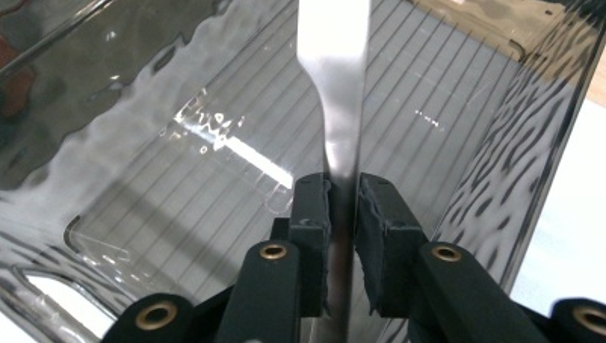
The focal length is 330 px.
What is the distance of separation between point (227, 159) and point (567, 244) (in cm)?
18.0

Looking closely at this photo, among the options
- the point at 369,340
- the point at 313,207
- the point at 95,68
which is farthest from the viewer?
the point at 369,340

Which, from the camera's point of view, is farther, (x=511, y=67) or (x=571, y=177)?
(x=511, y=67)

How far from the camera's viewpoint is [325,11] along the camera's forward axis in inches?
3.21

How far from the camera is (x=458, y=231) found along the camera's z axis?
0.138 meters

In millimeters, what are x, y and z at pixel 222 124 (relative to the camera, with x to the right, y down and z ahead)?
(-44, -26, 181)

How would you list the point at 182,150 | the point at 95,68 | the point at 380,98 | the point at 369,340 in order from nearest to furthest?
the point at 95,68, the point at 369,340, the point at 182,150, the point at 380,98

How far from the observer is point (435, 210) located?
0.170m

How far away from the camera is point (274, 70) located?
19.6cm

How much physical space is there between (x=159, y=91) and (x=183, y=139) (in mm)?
28

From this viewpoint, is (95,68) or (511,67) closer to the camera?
(95,68)

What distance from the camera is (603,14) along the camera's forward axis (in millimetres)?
134

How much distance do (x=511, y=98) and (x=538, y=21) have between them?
58 millimetres

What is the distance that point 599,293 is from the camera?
0.154m

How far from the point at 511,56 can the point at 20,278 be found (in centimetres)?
29.7

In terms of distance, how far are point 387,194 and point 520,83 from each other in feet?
0.506

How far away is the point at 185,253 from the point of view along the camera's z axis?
0.512 feet

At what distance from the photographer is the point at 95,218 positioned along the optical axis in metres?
0.159

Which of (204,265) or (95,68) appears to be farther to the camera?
(204,265)

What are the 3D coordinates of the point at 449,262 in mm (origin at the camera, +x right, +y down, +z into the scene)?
(28, 17, 62)

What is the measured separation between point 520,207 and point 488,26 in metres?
0.160

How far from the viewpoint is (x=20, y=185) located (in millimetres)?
161

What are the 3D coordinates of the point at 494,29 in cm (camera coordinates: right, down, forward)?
(12.5, -9.2, 21.1)
